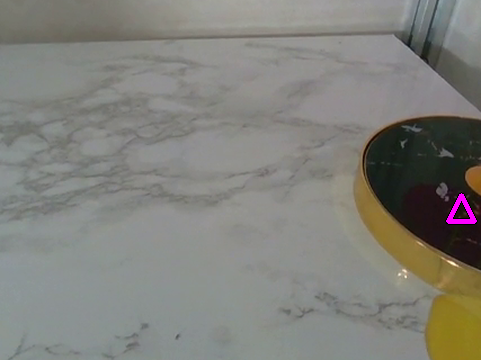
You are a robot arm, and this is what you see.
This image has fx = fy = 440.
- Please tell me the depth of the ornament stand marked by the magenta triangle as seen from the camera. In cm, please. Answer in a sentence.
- The depth of the ornament stand marked by the magenta triangle is 24.0 cm.
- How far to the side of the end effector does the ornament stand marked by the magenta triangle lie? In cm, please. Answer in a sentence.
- The left/right displacement of the ornament stand marked by the magenta triangle relative to the tool tip is 13.7 cm right.
